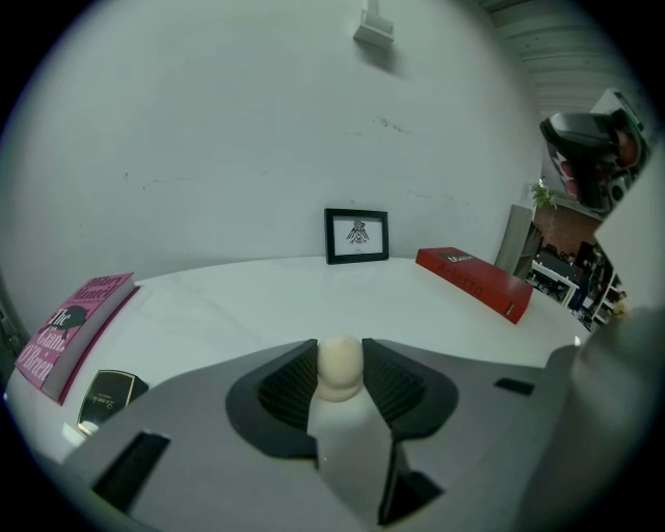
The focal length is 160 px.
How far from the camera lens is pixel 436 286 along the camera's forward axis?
0.27 meters

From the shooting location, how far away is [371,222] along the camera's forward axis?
342 mm

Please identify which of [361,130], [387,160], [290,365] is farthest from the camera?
[387,160]

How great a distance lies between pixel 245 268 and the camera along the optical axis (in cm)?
27.7

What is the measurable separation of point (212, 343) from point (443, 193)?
59.7 centimetres

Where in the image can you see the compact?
(110, 396)

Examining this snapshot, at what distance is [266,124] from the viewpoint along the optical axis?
0.701 ft

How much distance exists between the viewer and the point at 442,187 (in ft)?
1.25

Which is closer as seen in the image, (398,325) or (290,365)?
(290,365)

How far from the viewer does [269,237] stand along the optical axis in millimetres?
303

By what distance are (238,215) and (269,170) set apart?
0.338 feet

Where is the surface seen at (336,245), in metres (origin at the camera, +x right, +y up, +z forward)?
(0.003, 0.039, 0.319)

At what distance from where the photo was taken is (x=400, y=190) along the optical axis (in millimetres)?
348

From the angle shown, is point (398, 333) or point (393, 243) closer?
point (398, 333)

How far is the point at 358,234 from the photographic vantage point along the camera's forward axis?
336 mm

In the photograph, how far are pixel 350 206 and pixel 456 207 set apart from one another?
389mm

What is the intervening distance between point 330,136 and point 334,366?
1.172ft

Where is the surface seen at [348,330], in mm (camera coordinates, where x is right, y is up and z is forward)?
(15, -75, 168)
